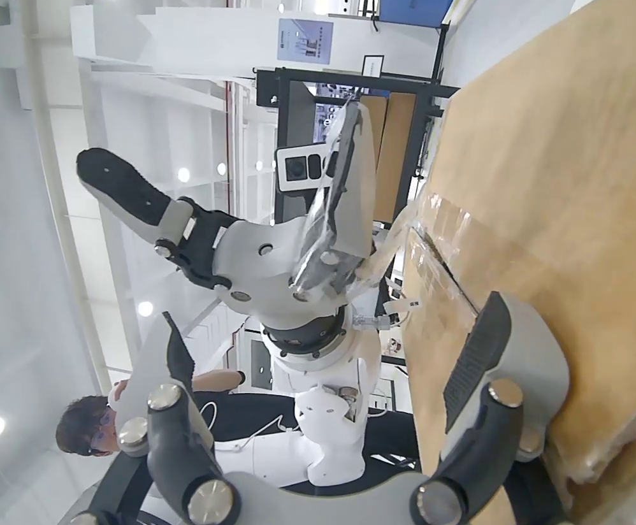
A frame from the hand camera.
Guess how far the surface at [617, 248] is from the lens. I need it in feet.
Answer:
Depth: 0.2 feet.
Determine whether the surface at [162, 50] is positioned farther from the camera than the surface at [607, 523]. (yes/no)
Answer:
yes
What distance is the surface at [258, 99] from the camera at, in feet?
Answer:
11.3 feet.
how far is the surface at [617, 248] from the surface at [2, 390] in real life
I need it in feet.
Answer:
It comes to 13.8 feet.
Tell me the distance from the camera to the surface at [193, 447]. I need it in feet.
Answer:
The camera is 0.2 feet from the surface at [193, 447].
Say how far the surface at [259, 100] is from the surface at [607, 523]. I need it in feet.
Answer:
It's about 12.8 feet.
